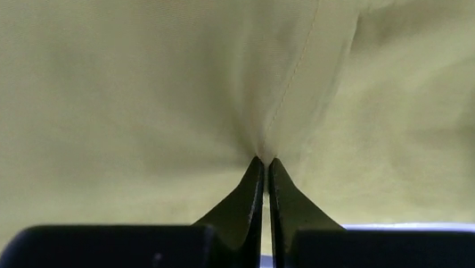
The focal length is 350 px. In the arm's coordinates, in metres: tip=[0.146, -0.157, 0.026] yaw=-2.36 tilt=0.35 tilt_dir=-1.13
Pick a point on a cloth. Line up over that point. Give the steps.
Cloth: pixel (372, 47)
Where the gripper would land: (262, 155)
Error right in the picture ≈ 0.043 m
Error up in the picture ≈ 0.049 m
Picture right, in the arm's axes = (cos(yaw), sin(yaw)) = (cos(-2.36), sin(-2.36)) = (-0.710, -0.704)
Picture up, in the arm's axes = (-sin(yaw), cos(yaw)) = (0.704, -0.710)
Move = error right · picture right + error up · picture up = 0.043 · (-0.710, -0.704) + 0.049 · (0.704, -0.710) = (0.004, -0.065) m
Target = tip + move = (0.146, -0.157) + (0.004, -0.065) = (0.150, -0.222) m
Distance to move = √(0.004² + (-0.065)²) = 0.065 m
Lined up before moving (within 0.02 m)? 0.065 ≥ 0.02, so no
